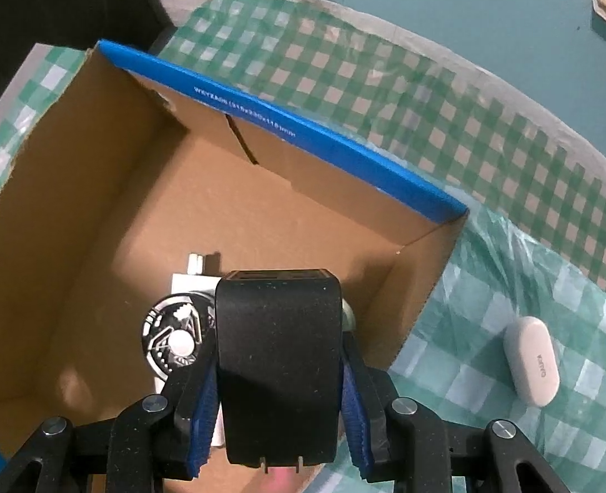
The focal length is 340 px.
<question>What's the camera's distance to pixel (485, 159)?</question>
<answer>59.0 cm</answer>
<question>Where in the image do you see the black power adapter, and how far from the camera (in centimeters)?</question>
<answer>(280, 362), 10.1 cm</answer>
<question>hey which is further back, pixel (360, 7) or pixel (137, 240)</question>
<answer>Pixel (360, 7)</answer>
